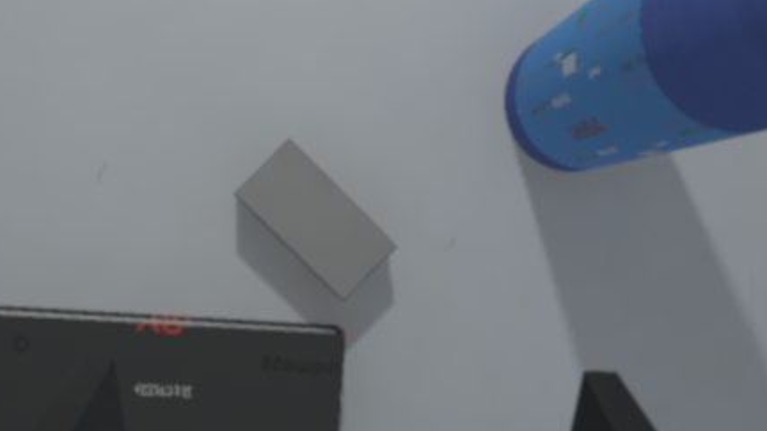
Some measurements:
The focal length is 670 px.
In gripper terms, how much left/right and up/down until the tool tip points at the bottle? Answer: Right: 8.9 cm and up: 5.6 cm.
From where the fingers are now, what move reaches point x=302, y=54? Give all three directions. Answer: Left: 2.2 cm, up: 3.3 cm and forward: 21.1 cm.
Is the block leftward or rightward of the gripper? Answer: Left.
